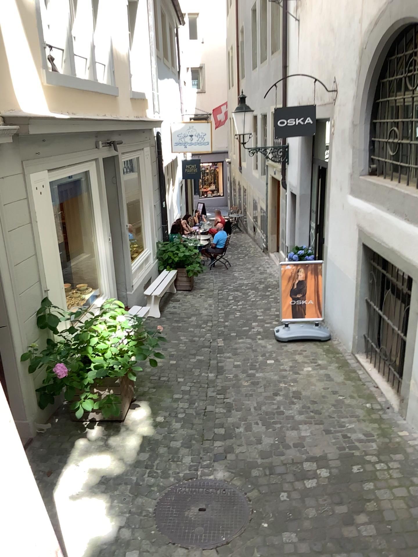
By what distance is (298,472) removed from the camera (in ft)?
12.4

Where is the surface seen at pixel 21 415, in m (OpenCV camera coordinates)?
(-1.70, 1.25, 4.20)

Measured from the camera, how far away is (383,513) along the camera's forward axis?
323 centimetres

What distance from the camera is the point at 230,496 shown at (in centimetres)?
360

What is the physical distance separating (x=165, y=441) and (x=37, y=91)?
11.6 feet

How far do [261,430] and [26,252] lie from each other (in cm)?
273

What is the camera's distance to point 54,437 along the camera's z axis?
428 cm

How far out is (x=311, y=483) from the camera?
363 centimetres

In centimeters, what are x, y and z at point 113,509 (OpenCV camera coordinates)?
(-73, 174, 348)

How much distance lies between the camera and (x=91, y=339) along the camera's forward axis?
173 inches

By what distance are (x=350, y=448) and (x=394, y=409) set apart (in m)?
0.75

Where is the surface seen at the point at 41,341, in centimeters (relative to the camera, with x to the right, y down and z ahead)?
(-162, 62, 446)

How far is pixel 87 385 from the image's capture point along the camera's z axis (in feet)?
14.9

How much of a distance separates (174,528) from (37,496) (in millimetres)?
1321

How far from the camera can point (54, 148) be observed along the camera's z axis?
4.78m

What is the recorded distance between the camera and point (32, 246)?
4.30 m

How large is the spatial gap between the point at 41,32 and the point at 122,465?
13.6 feet
